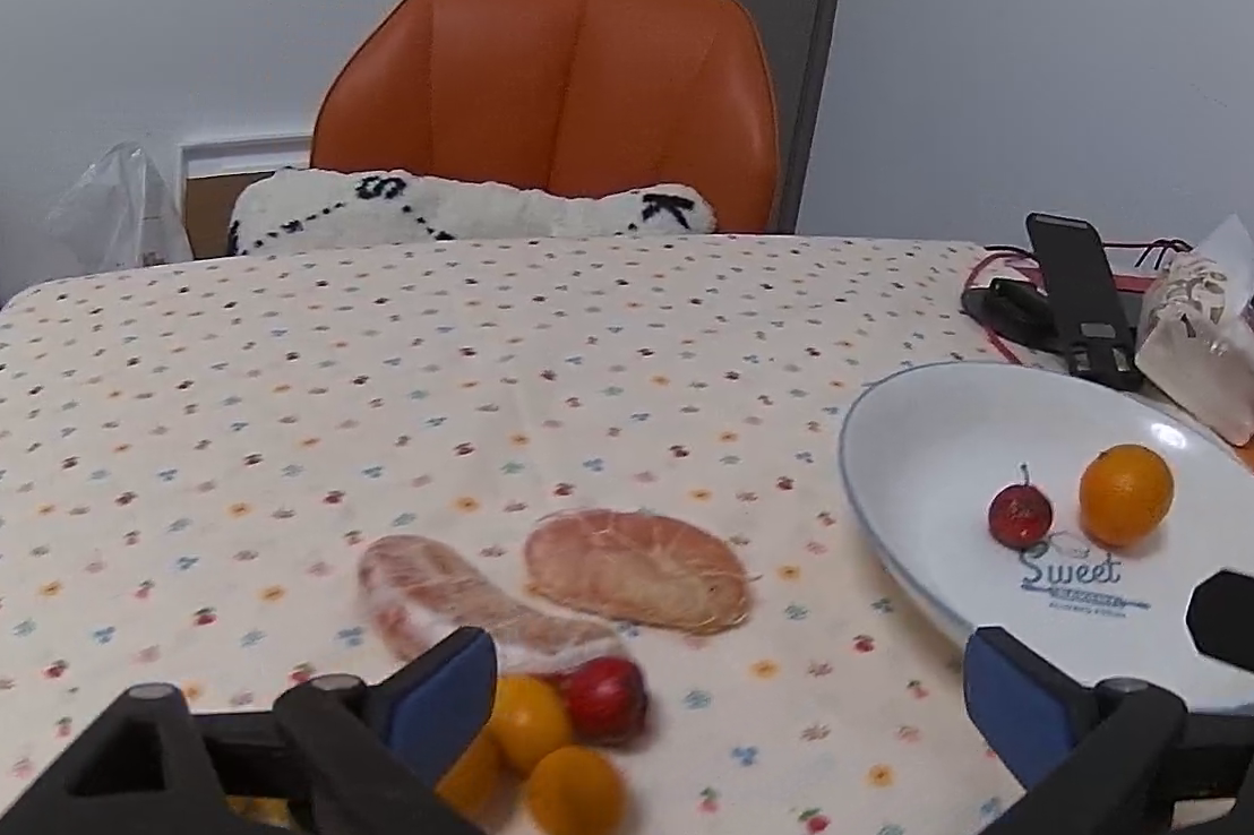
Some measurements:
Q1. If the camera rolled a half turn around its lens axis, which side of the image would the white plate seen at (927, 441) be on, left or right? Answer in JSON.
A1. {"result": "left"}

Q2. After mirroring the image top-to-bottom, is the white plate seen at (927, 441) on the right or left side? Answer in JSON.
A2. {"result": "right"}

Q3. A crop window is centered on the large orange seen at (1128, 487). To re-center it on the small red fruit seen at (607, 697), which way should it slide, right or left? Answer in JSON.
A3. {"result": "left"}

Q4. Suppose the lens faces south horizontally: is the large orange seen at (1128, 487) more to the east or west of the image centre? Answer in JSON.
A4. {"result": "west"}

